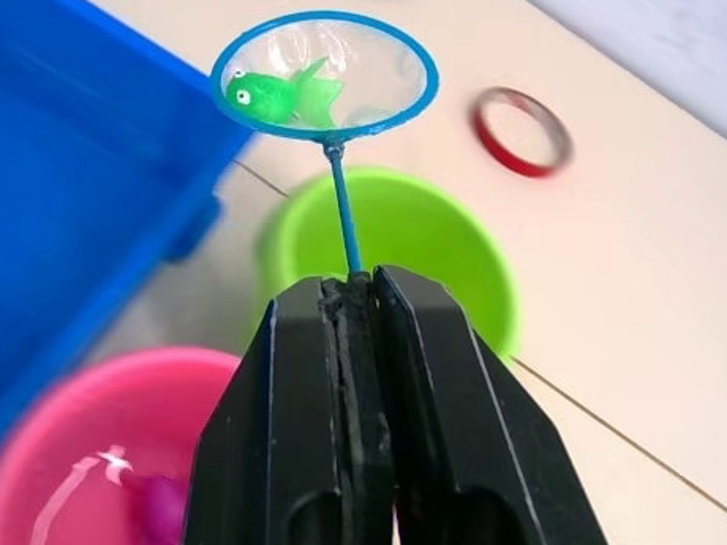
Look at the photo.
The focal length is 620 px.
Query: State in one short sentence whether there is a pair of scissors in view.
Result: No, there are no scissors in view.
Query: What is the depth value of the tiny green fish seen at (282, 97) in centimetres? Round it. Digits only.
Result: 19
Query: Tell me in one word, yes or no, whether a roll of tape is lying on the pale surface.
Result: Yes
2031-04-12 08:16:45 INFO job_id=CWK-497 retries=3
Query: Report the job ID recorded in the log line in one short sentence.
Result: The job ID is CWK-497.
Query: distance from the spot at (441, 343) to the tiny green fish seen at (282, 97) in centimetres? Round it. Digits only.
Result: 14
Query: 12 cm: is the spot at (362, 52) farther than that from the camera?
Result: yes
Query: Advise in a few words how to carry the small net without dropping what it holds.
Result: Keep the hoop level and move slowly.
